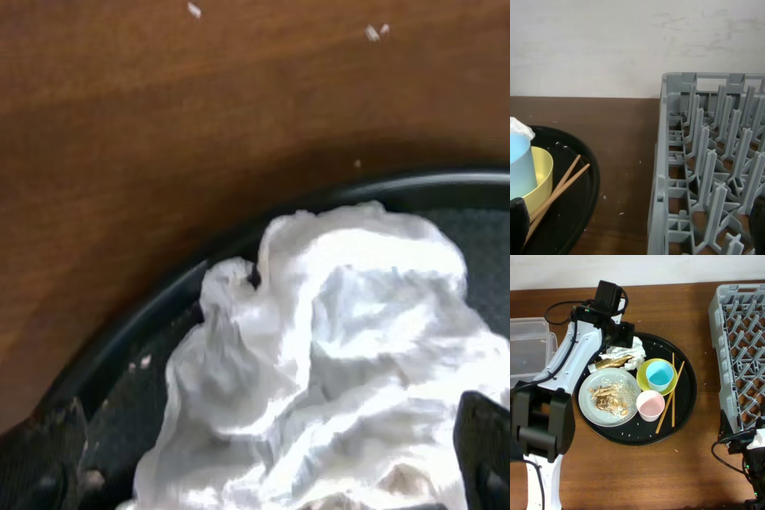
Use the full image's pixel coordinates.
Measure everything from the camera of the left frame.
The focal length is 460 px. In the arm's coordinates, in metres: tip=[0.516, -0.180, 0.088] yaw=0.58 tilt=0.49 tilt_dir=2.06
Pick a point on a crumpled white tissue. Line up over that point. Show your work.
Crumpled white tissue: at (338, 340)
Going straight down, the gripper lands at: (264, 369)
Gap right in the image ≈ 0.023 m
Gap up in the image ≈ 0.009 m
Image right, in the arm's axes = (cos(yaw), sin(yaw)) = (cos(0.58), sin(0.58)) = (0.836, 0.548)
Image up, in the arm's axes = (-sin(yaw), cos(yaw)) = (-0.548, 0.836)
Move = gap right × image right + gap up × image up = 0.023 × (0.836, 0.548) + 0.009 × (-0.548, 0.836) = (0.014, 0.020) m
Goal = tip + move = (0.516, -0.180) + (0.014, 0.020) = (0.530, -0.160) m
Distance to move = √(0.014² + 0.020²) = 0.024 m
Lined up before the move (within 0.02 m)? 0.024 ≥ 0.02, so no
